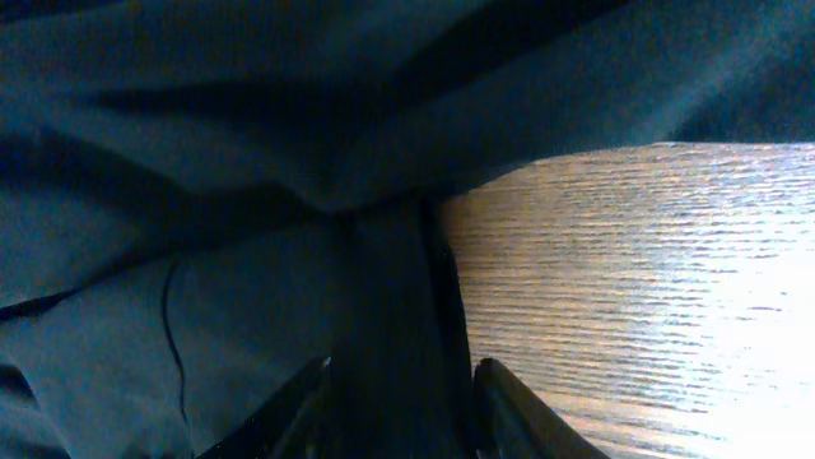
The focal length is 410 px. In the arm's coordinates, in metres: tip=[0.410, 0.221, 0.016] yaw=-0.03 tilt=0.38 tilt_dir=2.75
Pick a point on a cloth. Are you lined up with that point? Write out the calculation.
Cloth: pixel (242, 138)
Spot straight below the gripper: (414, 360)
Gap right in the picture ≈ -0.052 m
Gap up in the picture ≈ 0.051 m
Picture right, in the arm's axes = (cos(yaw), sin(yaw)) = (cos(-0.03), sin(-0.03)) = (1.000, -0.030)
Picture up, in the arm's axes = (-sin(yaw), cos(yaw)) = (0.030, 1.000)
Move = gap right * picture right + gap up * picture up = -0.052 * (1.000, -0.030) + 0.051 * (0.030, 1.000) = (-0.050, 0.053) m
Target = tip + move = (0.410, 0.221) + (-0.050, 0.053) = (0.360, 0.274) m
Length of the move = sqrt((-0.050)^2 + 0.053^2) = 0.073 m
Lined up (within 0.02 m)? 0.073 >= 0.02, so no
